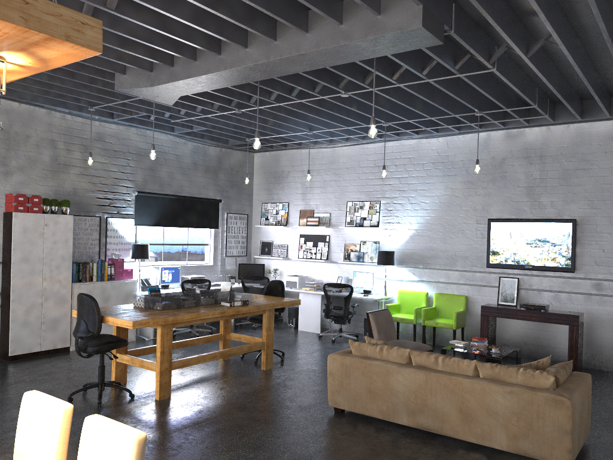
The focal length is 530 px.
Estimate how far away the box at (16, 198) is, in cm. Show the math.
Opposite edges: (5, 198), (27, 198)
True size: about 31.7 cm
Apparent size = 27 - 5 = 22 px
Depth = focal length * true size / apparent size = 530 * 31.7 / 22 = 763.7 cm
